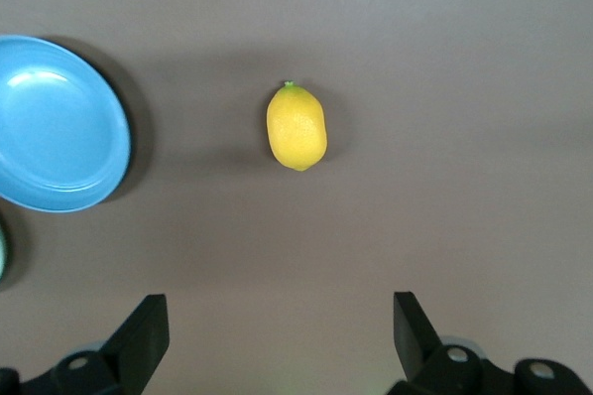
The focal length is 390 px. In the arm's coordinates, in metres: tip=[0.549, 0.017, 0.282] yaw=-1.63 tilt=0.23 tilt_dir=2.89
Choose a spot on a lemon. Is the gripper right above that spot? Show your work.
Lemon: pixel (296, 129)
Going straight down, the gripper lands at: (303, 142)
Error right in the picture: about -0.006 m
Error up in the picture: about 0.014 m
Picture right, in the arm's axes = (cos(yaw), sin(yaw)) = (cos(-1.63), sin(-1.63)) = (-0.059, -0.998)
Picture up, in the arm's axes = (-sin(yaw), cos(yaw)) = (0.998, -0.059)
Move = error right * picture right + error up * picture up = -0.006 * (-0.059, -0.998) + 0.014 * (0.998, -0.059) = (0.014, 0.005) m
New position = tip + move = (0.549, 0.017) + (0.014, 0.005) = (0.563, 0.022) m
Distance to move = sqrt(0.014^2 + 0.005^2) = 0.015 m
Lined up (within 0.02 m)? 0.015 < 0.02, so yes
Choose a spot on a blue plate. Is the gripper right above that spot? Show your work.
Blue plate: pixel (59, 134)
Going straight down, the gripper lands at: (303, 142)
Error right in the picture: about -0.280 m
Error up in the picture: about -0.005 m (measured parallel to the ground, though from here the point appears above the landing spot)
Picture right, in the arm's axes = (cos(yaw), sin(yaw)) = (cos(-1.63), sin(-1.63)) = (-0.059, -0.998)
Picture up, in the arm's axes = (-sin(yaw), cos(yaw)) = (0.998, -0.059)
Move = error right * picture right + error up * picture up = -0.280 * (-0.059, -0.998) + (-0.005) * (0.998, -0.059) = (0.012, 0.280) m
New position = tip + move = (0.549, 0.017) + (0.012, 0.280) = (0.561, 0.297) m
Distance to move = sqrt(0.012^2 + 0.280^2) = 0.280 m
Lined up (within 0.02 m)? 0.280 >= 0.02, so no
